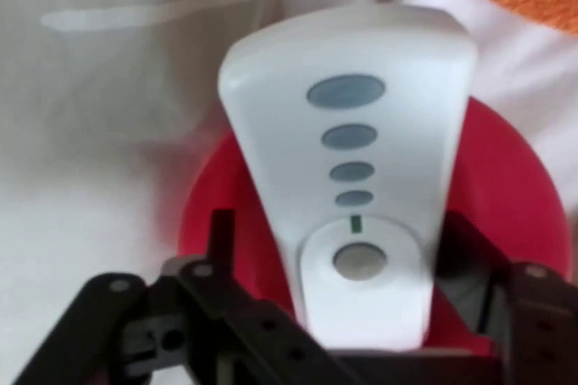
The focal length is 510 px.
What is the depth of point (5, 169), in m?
0.153
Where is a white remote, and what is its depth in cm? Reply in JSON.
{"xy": [345, 133], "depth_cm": 11.8}
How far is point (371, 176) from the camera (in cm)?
12.6
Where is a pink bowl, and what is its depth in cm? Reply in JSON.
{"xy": [520, 188], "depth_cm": 15.5}
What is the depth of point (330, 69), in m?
0.108
